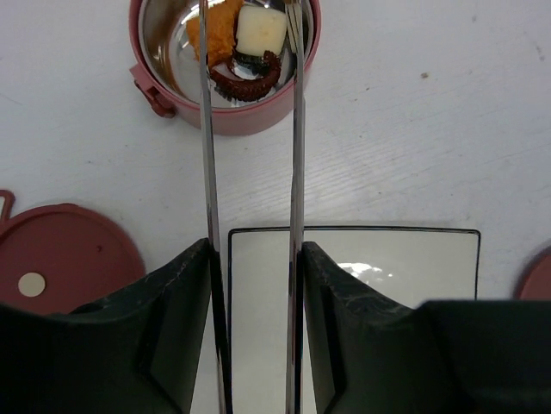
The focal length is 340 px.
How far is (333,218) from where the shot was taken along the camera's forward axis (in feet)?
1.018

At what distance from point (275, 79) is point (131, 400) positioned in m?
0.268

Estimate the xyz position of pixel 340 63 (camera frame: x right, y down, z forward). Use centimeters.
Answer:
(6.7, -13.7, 31.5)

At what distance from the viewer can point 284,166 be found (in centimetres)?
31.2

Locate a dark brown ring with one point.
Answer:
[245, 84]

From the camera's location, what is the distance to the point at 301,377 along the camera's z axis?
11.62 inches

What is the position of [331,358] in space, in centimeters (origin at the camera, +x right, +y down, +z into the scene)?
(1.5, 3.5, 8.0)

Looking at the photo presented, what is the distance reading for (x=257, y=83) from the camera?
11.37 inches

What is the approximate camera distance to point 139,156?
0.312 metres

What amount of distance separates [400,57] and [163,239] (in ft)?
0.916

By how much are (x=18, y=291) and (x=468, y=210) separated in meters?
0.414

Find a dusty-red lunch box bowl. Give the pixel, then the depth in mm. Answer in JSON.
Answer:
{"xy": [225, 118], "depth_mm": 259}

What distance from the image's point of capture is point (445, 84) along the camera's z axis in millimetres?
315

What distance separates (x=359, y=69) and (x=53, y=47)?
0.288 m

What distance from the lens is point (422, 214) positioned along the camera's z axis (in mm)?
311

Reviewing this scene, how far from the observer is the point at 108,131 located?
31.2cm
